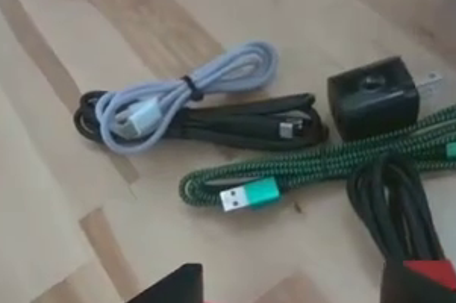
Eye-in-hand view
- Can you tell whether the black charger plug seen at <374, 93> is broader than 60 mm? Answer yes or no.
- no
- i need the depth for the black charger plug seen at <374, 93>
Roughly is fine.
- about 25 cm
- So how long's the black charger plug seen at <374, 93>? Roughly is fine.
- about 6 cm
